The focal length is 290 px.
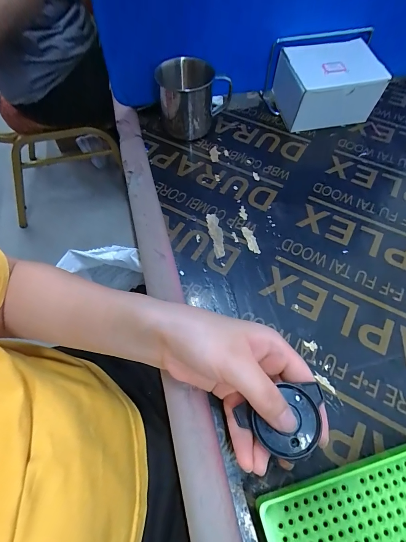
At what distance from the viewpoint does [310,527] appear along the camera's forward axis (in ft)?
0.618

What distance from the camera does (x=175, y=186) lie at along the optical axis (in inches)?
14.14

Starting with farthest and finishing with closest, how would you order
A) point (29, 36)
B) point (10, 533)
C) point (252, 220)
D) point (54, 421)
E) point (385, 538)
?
point (29, 36) → point (252, 220) → point (54, 421) → point (10, 533) → point (385, 538)

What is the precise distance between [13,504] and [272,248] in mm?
313

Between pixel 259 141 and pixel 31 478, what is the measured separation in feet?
1.453

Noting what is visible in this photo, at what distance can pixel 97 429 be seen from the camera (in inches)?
11.74

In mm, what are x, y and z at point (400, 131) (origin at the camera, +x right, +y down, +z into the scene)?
(276, -196, 409)

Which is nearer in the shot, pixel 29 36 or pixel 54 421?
pixel 54 421

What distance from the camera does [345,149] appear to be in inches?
15.48

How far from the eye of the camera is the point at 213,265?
30.4cm

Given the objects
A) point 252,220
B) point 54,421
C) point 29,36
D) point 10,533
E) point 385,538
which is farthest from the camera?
point 29,36

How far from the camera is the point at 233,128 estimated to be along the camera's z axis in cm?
42.0

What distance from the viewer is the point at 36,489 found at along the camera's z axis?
0.233 metres

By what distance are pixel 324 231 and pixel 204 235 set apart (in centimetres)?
13.5

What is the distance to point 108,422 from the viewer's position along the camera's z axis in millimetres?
313

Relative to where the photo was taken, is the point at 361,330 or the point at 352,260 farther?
the point at 352,260

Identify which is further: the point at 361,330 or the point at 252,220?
the point at 252,220

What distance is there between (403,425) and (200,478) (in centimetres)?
16.1

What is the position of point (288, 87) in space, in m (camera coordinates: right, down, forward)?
(0.135, -0.288, 0.458)

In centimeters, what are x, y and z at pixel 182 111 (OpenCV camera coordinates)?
(-2.7, -20.9, 38.4)

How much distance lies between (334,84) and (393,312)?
0.920ft

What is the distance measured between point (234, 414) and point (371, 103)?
0.425 meters

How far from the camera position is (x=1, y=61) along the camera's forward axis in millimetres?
750
